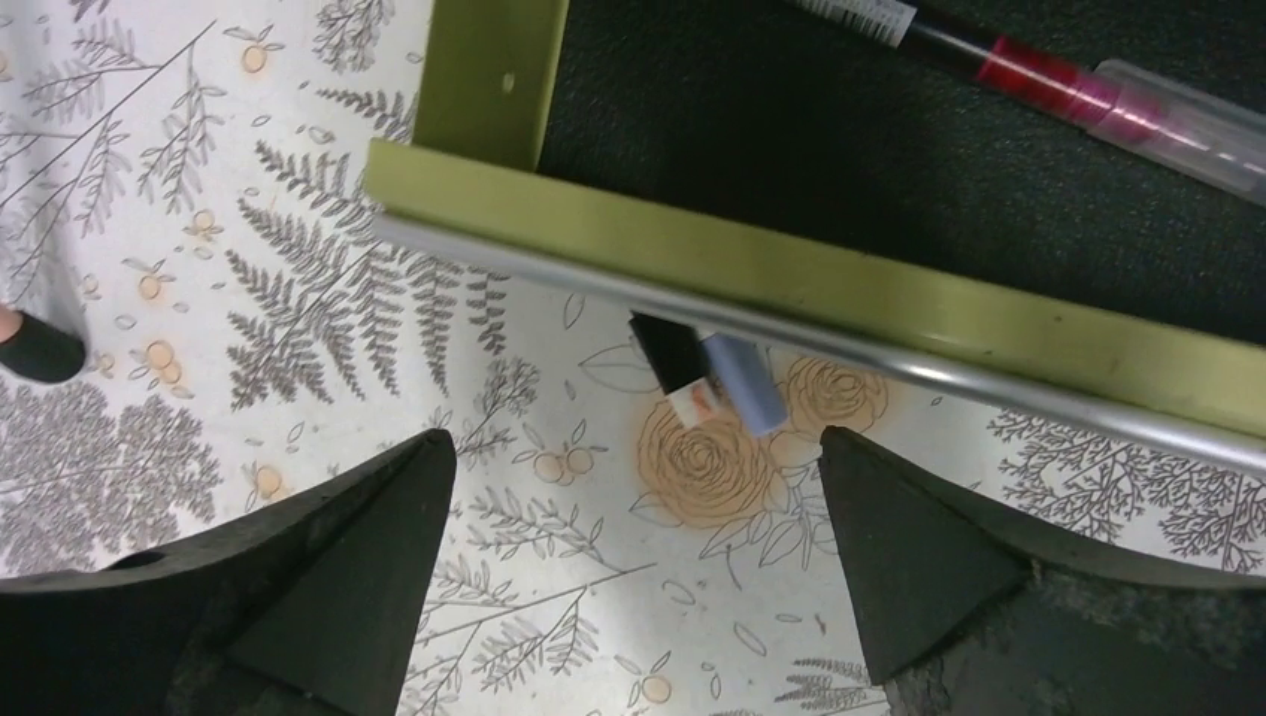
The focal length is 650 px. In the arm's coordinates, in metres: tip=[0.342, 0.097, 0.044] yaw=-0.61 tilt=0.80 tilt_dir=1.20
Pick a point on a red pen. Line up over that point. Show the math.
Red pen: at (1045, 75)
Going straight down, the gripper lands at: (670, 413)
Offset right in the picture: about 0.085 m
Offset up in the picture: about 0.080 m
Picture right, in the arm's axes = (cos(yaw), sin(yaw)) = (cos(-0.61), sin(-0.61)) = (0.820, -0.573)
Picture up, in the arm's axes = (-sin(yaw), cos(yaw)) = (0.573, 0.820)
Move = offset right * picture right + offset up * picture up = 0.085 * (0.820, -0.573) + 0.080 * (0.573, 0.820) = (0.116, 0.017) m
New position = tip + move = (0.342, 0.097) + (0.116, 0.017) = (0.458, 0.114) m
Length of the move = sqrt(0.116^2 + 0.017^2) = 0.117 m
Already lined up (within 0.02 m)? 0.117 >= 0.02, so no
